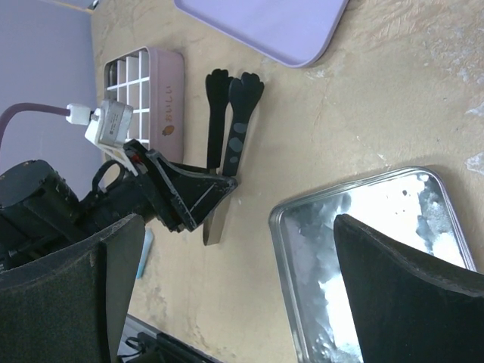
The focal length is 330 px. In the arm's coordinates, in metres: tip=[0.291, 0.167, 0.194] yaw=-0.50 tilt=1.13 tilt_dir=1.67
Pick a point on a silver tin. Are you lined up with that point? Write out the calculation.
Silver tin: at (397, 200)
Spot straight below the gripper: (407, 198)
Gap right in the image ≈ -0.008 m
Gap up in the image ≈ -0.003 m
Image right, in the arm's axes = (cos(yaw), sin(yaw)) = (cos(-0.50), sin(-0.50)) = (0.878, -0.479)
Image up, in the arm's axes = (-sin(yaw), cos(yaw)) = (0.479, 0.878)
Move = gap right * image right + gap up * image up = -0.008 * (0.878, -0.479) + (-0.003) * (0.479, 0.878) = (-0.008, 0.001) m
Goal = tip + move = (0.291, 0.167) + (-0.008, 0.001) = (0.283, 0.168) m
Length of the move = sqrt((-0.008)^2 + 0.001^2) = 0.008 m
Lined up (within 0.02 m)? 0.008 < 0.02, so yes
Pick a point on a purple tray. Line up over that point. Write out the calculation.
Purple tray: at (286, 28)
Spot straight below the gripper: (407, 198)
Gap right in the image ≈ -0.126 m
Gap up in the image ≈ 0.173 m
Image right, in the arm's axes = (cos(yaw), sin(yaw)) = (cos(-0.50), sin(-0.50)) = (0.878, -0.479)
Image up, in the arm's axes = (-sin(yaw), cos(yaw)) = (0.479, 0.878)
Move = gap right * image right + gap up * image up = -0.126 * (0.878, -0.479) + 0.173 * (0.479, 0.878) = (-0.028, 0.212) m
Goal = tip + move = (0.291, 0.167) + (-0.028, 0.212) = (0.263, 0.379) m
Length of the move = sqrt((-0.028)^2 + 0.212^2) = 0.214 m
Lined up before the move (within 0.02 m)? 0.214 >= 0.02, so no
